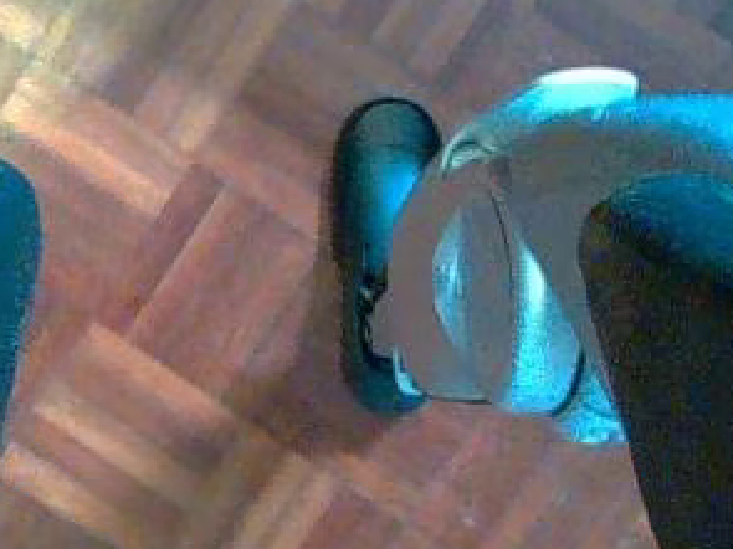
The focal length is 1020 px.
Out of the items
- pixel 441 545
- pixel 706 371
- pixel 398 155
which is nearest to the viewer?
pixel 706 371

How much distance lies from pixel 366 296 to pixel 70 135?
22.0cm

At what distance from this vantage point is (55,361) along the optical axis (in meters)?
0.66

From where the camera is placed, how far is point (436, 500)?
0.70 m

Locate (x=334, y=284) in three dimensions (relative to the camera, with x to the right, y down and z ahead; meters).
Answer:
(-0.023, 0.006, 0.665)

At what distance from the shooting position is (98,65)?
62.8 centimetres

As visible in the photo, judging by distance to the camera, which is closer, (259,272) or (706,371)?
(706,371)

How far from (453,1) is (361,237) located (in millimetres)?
170

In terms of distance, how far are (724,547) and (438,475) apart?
2.052ft

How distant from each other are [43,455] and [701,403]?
2.138 feet

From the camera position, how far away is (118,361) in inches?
26.10

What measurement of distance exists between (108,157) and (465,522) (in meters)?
0.34

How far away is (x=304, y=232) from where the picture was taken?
65.6cm

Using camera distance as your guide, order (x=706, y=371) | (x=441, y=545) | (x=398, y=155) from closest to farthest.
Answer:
1. (x=706, y=371)
2. (x=398, y=155)
3. (x=441, y=545)

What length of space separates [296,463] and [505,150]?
46.2 centimetres

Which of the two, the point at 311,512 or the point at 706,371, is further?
the point at 311,512

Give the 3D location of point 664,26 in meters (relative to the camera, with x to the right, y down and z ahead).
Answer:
(0.190, -0.161, 0.657)

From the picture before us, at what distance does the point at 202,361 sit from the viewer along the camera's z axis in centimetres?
66.7

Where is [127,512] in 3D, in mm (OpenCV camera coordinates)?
(-164, 162, 685)

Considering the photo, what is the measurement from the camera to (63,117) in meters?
0.63

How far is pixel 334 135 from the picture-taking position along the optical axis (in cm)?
64.9

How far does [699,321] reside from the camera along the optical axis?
8.4 centimetres
